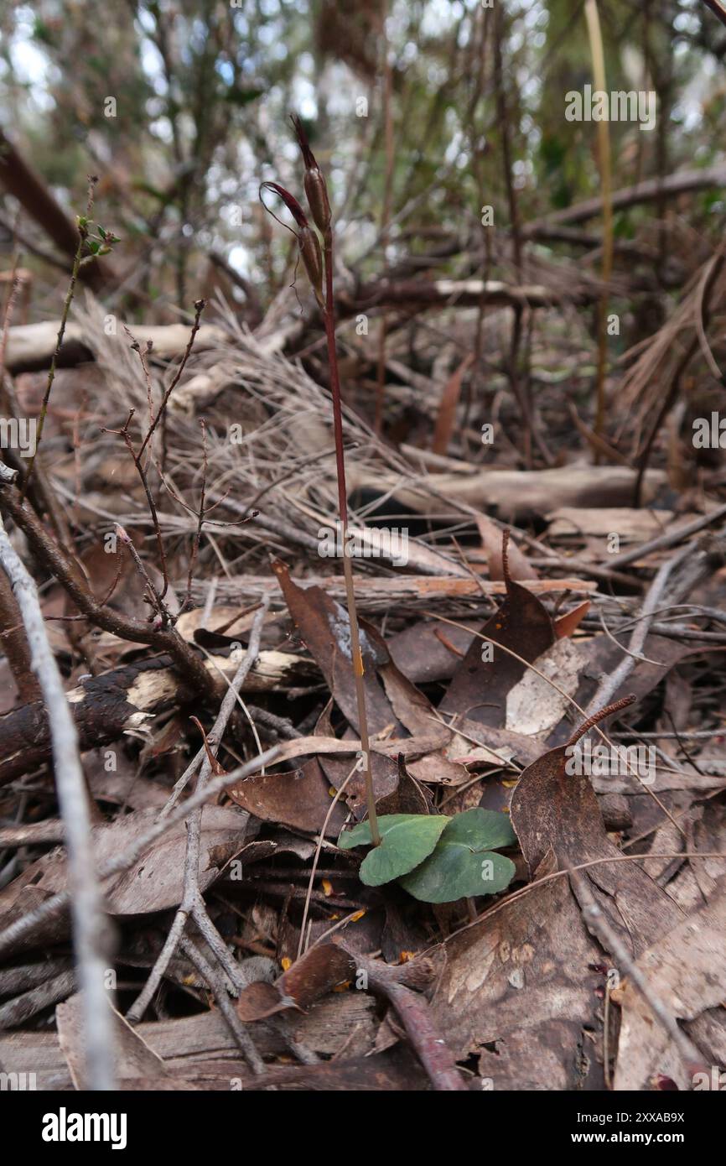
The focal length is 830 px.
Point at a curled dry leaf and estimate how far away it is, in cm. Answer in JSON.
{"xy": [298, 983], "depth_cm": 21.7}
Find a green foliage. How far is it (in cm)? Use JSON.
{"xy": [438, 854], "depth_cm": 23.9}
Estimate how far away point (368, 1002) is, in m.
0.226
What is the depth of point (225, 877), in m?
0.250
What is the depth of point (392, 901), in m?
0.246
